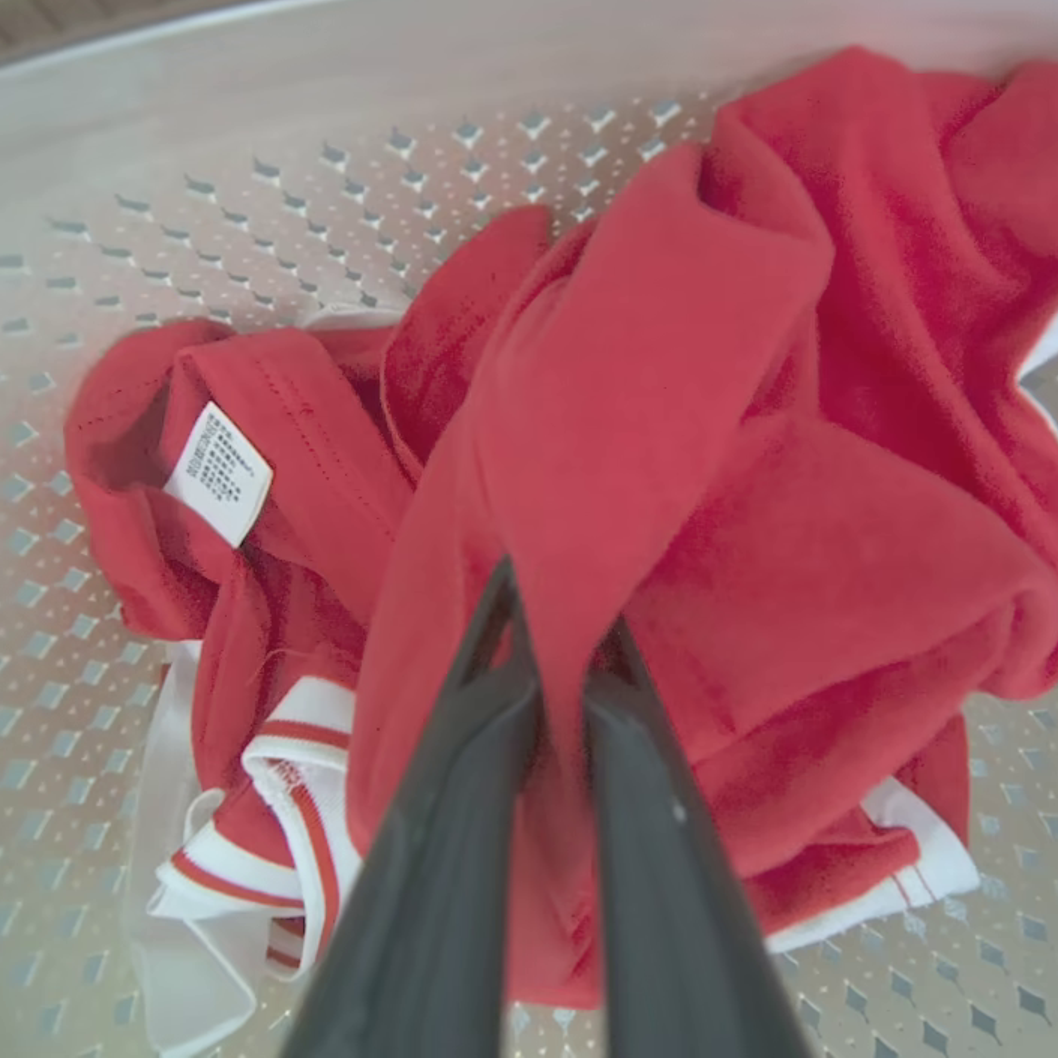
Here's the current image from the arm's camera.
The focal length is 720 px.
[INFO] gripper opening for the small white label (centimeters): 2.6
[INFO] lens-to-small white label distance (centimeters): 18.8
